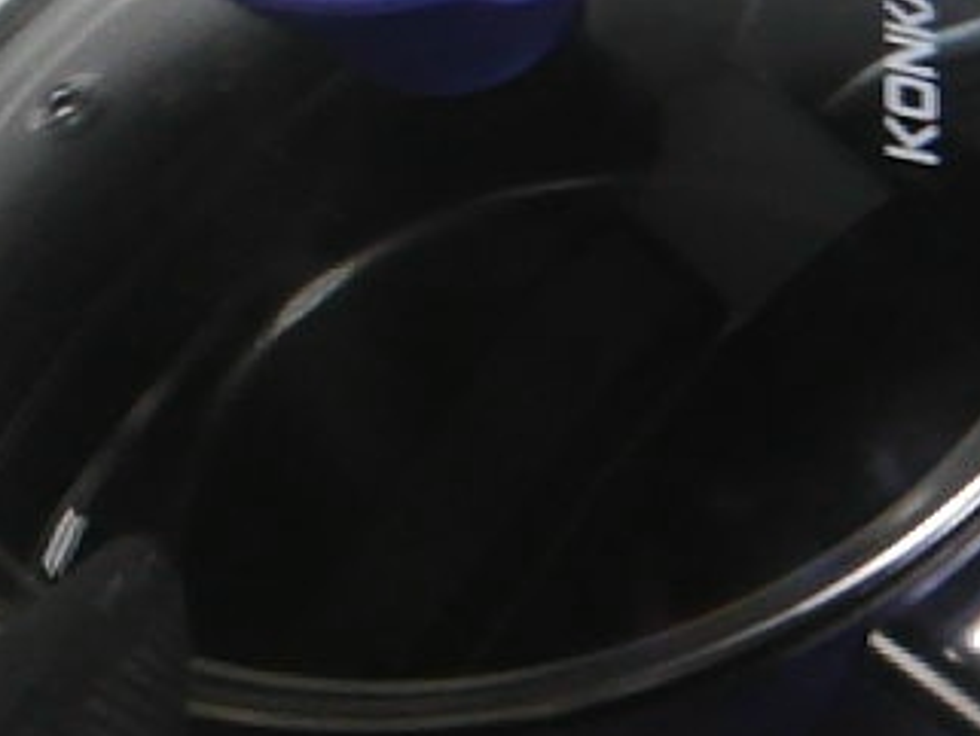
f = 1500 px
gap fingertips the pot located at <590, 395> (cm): 5.3
